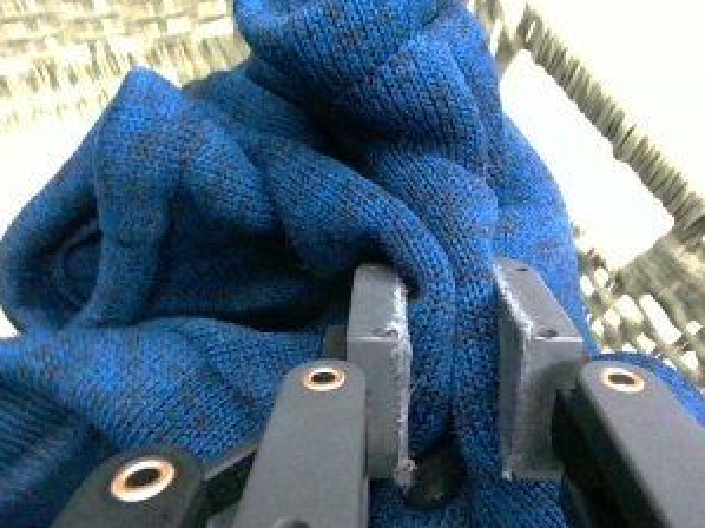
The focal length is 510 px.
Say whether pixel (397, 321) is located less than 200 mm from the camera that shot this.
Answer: Yes
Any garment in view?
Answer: Yes
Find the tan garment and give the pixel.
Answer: This image doesn't seem to have a tan garment in it.
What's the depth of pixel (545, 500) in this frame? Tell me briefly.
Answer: Along the camera's viewing axis, pixel (545, 500) is 83 mm out.
